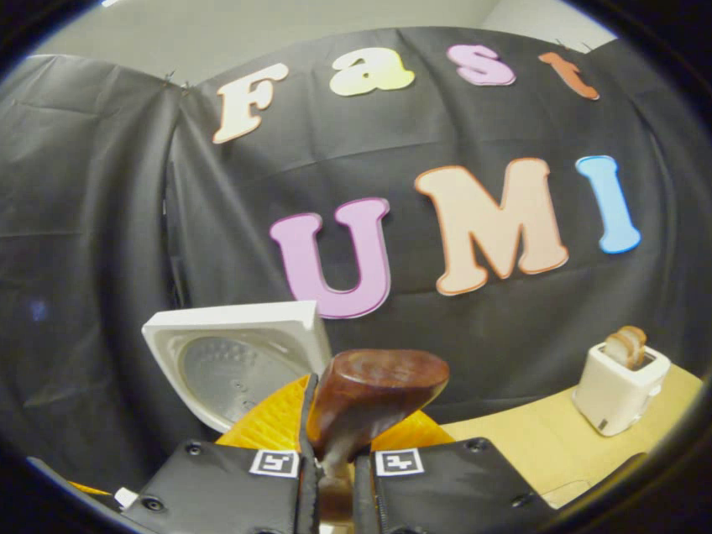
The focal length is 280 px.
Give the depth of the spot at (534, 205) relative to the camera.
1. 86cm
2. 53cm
2
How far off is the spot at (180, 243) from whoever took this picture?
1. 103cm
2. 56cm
2
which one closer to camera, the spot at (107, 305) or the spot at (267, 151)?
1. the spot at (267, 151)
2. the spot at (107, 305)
2
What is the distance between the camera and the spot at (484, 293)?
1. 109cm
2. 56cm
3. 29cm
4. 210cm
2
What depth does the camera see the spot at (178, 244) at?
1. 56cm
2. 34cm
1
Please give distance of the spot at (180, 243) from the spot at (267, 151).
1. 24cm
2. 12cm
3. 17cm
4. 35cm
4
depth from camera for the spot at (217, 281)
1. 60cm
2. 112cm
1
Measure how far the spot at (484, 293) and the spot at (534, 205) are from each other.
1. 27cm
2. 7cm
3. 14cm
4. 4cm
1
